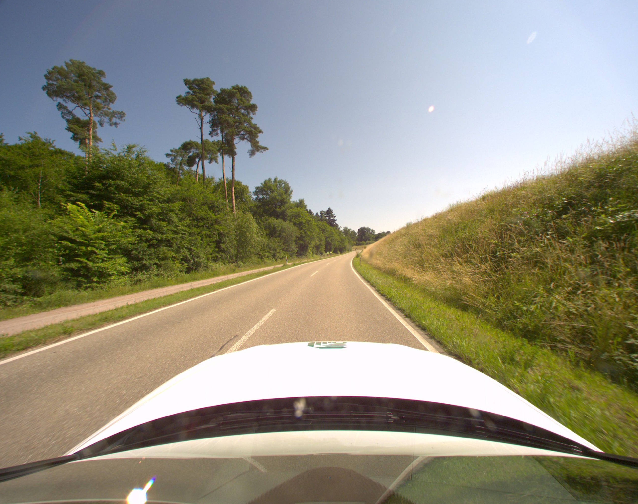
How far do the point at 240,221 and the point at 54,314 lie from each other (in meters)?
23.6

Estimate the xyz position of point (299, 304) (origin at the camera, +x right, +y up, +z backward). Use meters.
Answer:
(-0.56, -1.52, -7.04)

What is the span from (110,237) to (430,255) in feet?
60.3

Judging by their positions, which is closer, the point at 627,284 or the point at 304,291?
the point at 627,284

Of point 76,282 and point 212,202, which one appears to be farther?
point 212,202

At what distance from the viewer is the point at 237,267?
2593cm

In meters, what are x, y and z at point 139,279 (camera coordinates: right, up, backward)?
(-11.70, -1.75, -15.88)

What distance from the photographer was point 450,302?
23.1ft

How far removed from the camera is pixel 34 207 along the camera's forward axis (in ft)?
33.6

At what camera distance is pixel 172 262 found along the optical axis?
1850 cm

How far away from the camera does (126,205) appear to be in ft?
56.9

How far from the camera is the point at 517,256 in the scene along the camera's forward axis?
260 inches

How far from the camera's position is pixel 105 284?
1345 centimetres

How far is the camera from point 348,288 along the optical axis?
9959 millimetres

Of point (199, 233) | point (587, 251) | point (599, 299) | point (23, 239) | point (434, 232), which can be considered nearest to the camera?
point (599, 299)

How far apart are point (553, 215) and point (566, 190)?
2.04m

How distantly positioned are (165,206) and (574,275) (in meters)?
21.9

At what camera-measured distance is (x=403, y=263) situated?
50.0ft

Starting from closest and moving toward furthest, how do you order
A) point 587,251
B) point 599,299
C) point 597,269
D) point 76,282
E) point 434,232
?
1. point 599,299
2. point 597,269
3. point 587,251
4. point 76,282
5. point 434,232

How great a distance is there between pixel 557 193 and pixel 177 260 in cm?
2294

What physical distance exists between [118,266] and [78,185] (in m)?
6.96

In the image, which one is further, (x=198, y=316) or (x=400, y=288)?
(x=400, y=288)

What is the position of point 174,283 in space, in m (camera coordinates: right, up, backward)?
(-10.07, -2.15, -16.98)
